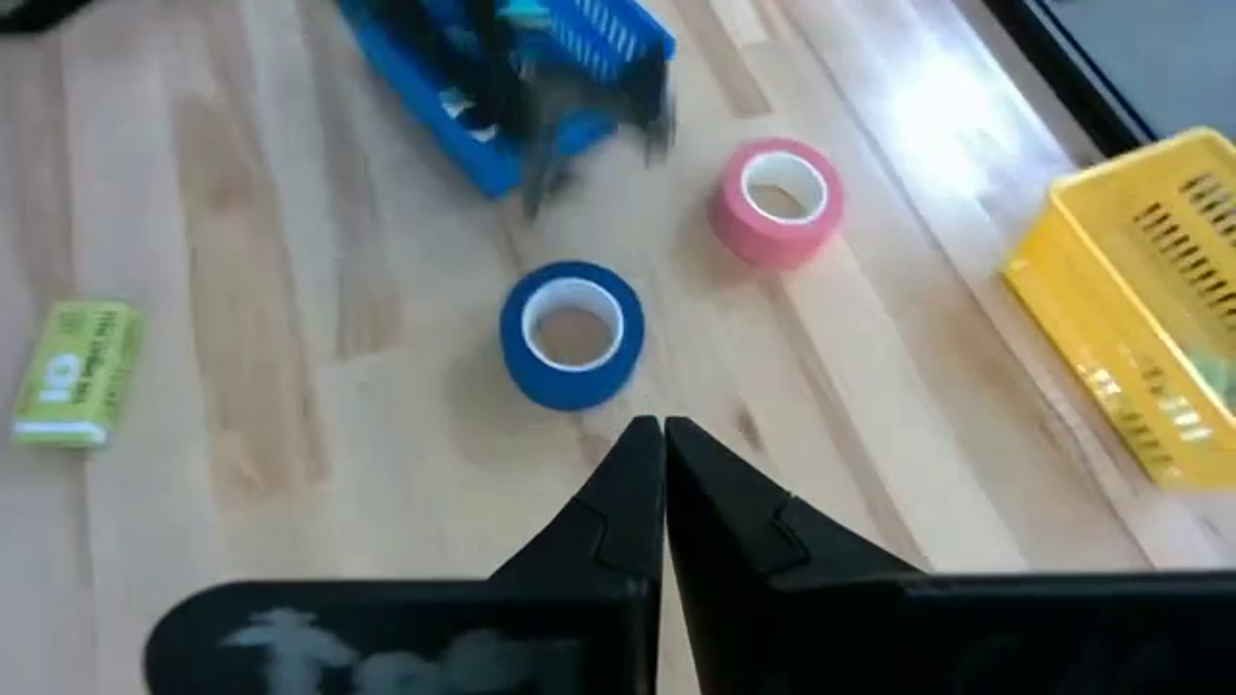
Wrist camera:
Prompt: How wide is the pink tape roll at (x=775, y=240), for grasping purposes? [millimeters]
Response: 58 millimetres

Prompt: Who's closer to the camera, the blue basket at (x=603, y=29) or the blue tape roll at (x=572, y=282)?
Response: the blue tape roll

Prompt: How far is the pink tape roll at (x=775, y=240) from me, looking through this camera? [millimeters]
Response: 292 millimetres

Prompt: What gripper opening do I need for the blue tape roll at (x=572, y=282)? [millimeters]
Response: 58 millimetres

